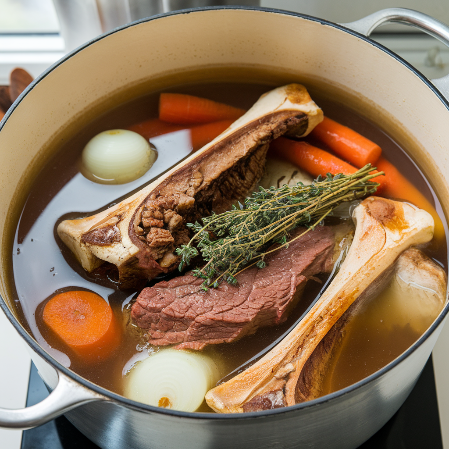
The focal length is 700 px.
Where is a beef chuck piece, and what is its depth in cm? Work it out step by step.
Position in the image: (233, 301)
Edges: (140, 326), (334, 253)
Span in the image = √((334 - 140)² + (326 - 253)²) = 207 px
Real span ≈ 14.2 cm
Depth = focal length · real span / span in the image = 700 · 14.2 / 207 = 48.0 cm
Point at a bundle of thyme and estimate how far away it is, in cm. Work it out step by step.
Position in the image: (268, 223)
Edges: (180, 268), (383, 172)
Span in the image = √((383 - 180)² + (268 - 172)²) = 225 px
Real span ≈ 15.5 cm
Depth = focal length · real span / span in the image = 700 · 15.5 / 225 = 48.2 cm
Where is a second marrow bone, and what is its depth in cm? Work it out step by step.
Position in the image: (188, 190)
Edges: (84, 267), (311, 98)
Span in the image = √((311 - 84)² + (267 - 98)²) = 283 px
Real span ≈ 20.2 cm
Depth = focal length · real span / span in the image = 700 · 20.2 / 283 = 50.0 cm
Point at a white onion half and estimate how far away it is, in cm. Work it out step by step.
Position in the image: (172, 379)
Edges: (125, 386), (219, 374)
Span in the image = √((219 - 125)² + (386 - 374)²) = 95 px
Real span ≈ 6.3 cm
Depth = focal length · real span / span in the image = 700 · 6.3 / 95 = 46.4 cm
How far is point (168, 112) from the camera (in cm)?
58.6
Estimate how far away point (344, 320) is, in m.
0.48
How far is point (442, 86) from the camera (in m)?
0.51
